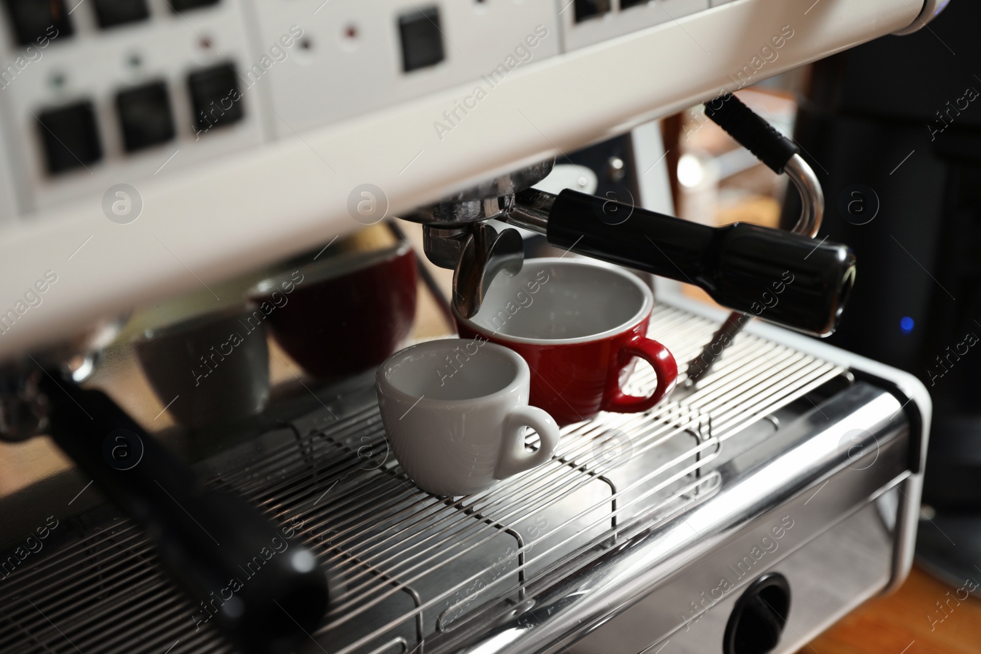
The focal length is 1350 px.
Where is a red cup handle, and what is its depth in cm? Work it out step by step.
Pixel: (660, 368)
Opposite edges: (621, 412), (662, 345)
Size in the image = √((662 − 621)² + (412 − 345)²) = 79 px
Actual size ≈ 3.6 cm
Distance = focal length × actual size ÷ size in the image = 1350 × 3.6 ÷ 79 = 61.5 cm
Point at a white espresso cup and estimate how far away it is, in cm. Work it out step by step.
Pixel: (460, 414)
Opposite edges: (377, 371), (549, 459)
Size in the image = √((549 − 377)² + (459 − 371)²) = 193 px
Actual size ≈ 8.3 cm
Distance = focal length × actual size ÷ size in the image = 1350 × 8.3 ÷ 193 = 58.1 cm
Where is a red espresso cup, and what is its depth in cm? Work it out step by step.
Pixel: (575, 334)
Opposite edges: (490, 287), (673, 387)
Size in the image = √((673 − 490)² + (387 − 287)²) = 209 px
Actual size ≈ 10.0 cm
Distance = focal length × actual size ÷ size in the image = 1350 × 10.0 ÷ 209 = 64.6 cm
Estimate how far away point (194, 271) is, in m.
0.418
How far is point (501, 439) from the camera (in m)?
0.577
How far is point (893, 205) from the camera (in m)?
0.832
